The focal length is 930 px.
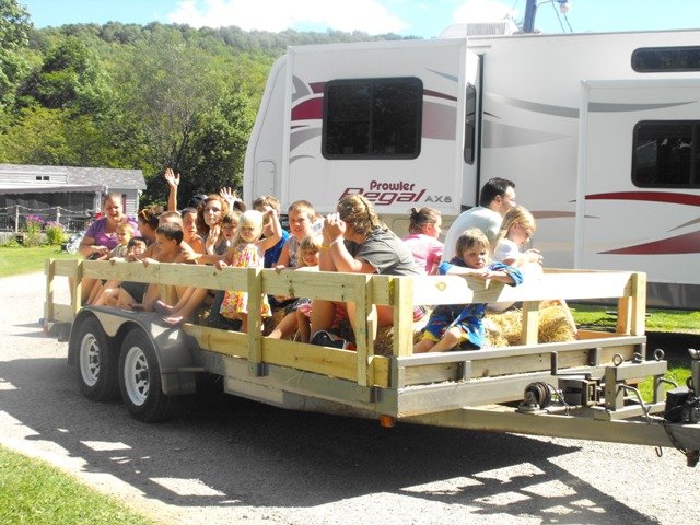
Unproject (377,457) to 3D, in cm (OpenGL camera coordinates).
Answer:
(19, -133, -634)

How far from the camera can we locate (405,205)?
36.1ft

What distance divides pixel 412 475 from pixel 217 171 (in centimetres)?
6032

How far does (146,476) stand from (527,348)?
250 centimetres

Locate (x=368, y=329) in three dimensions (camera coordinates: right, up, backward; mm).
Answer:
(100, -371, -5145)

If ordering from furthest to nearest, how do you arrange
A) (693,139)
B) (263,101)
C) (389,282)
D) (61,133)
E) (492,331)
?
(61,133), (263,101), (693,139), (492,331), (389,282)

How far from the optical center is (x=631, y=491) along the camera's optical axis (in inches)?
222

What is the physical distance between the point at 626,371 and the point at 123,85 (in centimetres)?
7628

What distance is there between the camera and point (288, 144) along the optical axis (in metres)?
11.8

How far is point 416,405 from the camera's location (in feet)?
16.6

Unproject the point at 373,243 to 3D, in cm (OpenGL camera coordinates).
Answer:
(15, 12, -587)

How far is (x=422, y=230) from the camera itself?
7.42 metres

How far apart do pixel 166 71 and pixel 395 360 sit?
7246 cm

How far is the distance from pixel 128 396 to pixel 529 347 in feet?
10.9

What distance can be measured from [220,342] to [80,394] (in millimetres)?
2266

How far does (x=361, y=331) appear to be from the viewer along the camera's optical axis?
5.16 metres

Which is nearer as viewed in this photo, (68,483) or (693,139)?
(68,483)

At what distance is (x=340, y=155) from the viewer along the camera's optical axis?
11484 millimetres

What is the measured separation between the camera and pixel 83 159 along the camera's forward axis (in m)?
68.3

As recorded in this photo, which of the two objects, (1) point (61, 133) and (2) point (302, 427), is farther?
(1) point (61, 133)

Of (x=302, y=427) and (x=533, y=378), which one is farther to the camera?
(x=302, y=427)

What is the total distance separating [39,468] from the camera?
565 centimetres

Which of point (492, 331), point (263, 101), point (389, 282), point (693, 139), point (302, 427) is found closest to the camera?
point (389, 282)
